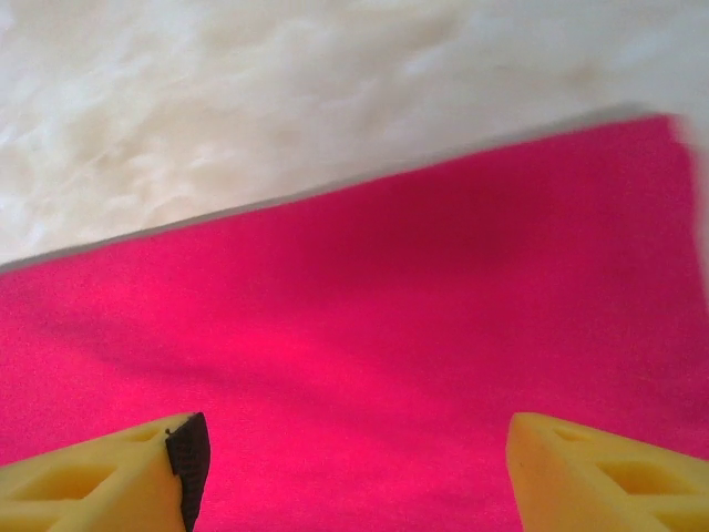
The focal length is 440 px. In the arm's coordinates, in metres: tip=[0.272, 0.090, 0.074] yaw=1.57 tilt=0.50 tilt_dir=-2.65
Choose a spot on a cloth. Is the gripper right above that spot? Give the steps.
Cloth: pixel (358, 335)
Where the gripper would land: (400, 369)
Offset right in the image ~ -0.015 m
Offset up in the image ~ 0.012 m
Image right, in the arm's axes = (cos(yaw), sin(yaw)) = (cos(1.57), sin(1.57)) = (0.001, 1.000)
Image up, in the arm's axes = (-sin(yaw), cos(yaw)) = (-1.000, 0.001)
Move = offset right * image right + offset up * image up = -0.015 * (0.001, 1.000) + 0.012 * (-1.000, 0.001) = (-0.012, -0.015) m
Target = tip + move = (0.272, 0.090) + (-0.012, -0.015) = (0.260, 0.075) m
Distance to move = sqrt((-0.012)**2 + (-0.015)**2) = 0.019 m
Lined up (within 0.02 m)? 0.019 < 0.02, so yes
